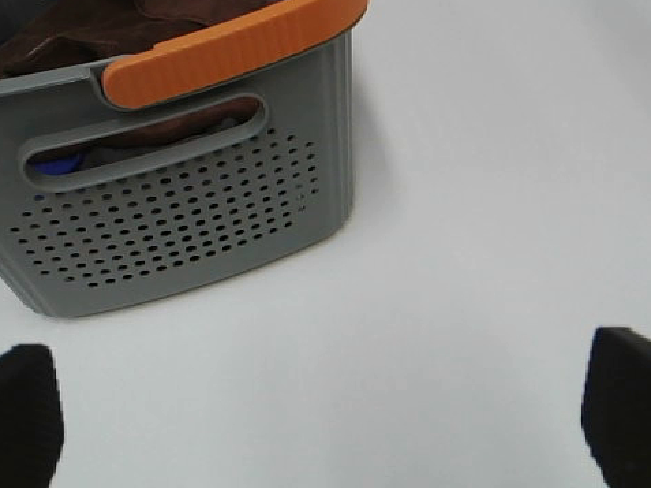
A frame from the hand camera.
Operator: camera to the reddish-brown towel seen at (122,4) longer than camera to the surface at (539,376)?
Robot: yes
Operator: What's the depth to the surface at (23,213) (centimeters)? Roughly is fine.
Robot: 35 centimeters
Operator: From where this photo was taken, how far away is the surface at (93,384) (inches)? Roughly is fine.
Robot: 16 inches
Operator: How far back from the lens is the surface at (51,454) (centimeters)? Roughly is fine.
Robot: 12 centimeters
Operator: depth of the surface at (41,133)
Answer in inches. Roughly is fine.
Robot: 12 inches
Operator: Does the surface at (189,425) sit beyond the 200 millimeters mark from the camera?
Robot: yes
